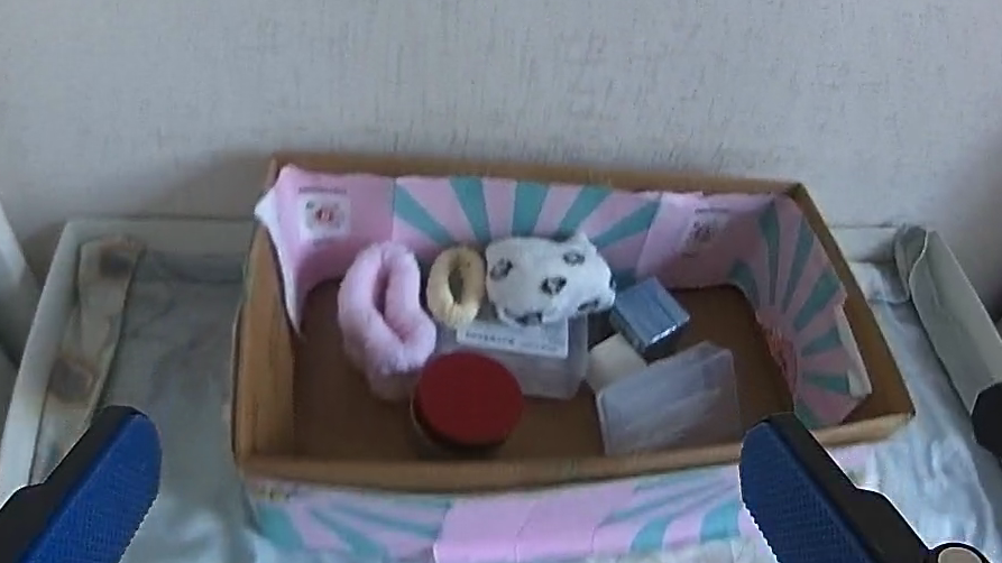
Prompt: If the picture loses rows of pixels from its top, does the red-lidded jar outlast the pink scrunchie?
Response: yes

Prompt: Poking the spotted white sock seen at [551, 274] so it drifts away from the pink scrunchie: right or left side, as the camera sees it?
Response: left

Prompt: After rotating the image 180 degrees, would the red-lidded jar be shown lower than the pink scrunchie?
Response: no

